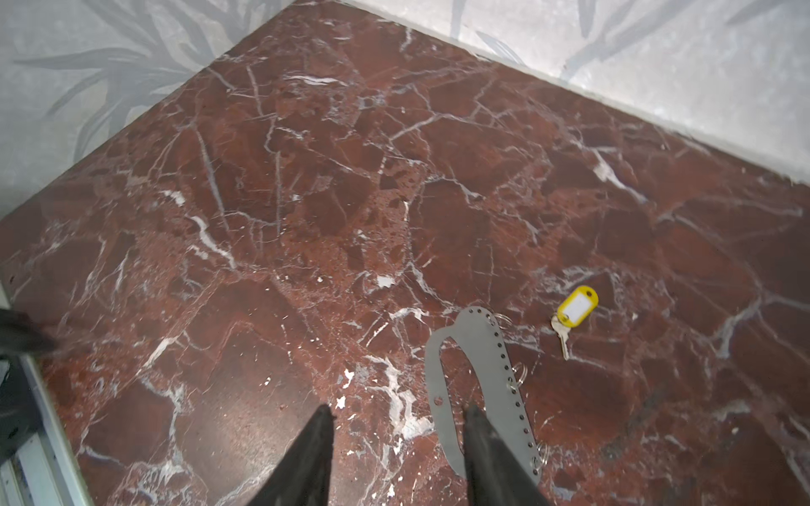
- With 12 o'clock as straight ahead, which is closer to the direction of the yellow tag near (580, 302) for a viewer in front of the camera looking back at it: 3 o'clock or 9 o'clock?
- 9 o'clock.
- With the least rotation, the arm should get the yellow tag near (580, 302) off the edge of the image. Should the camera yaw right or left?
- Left.
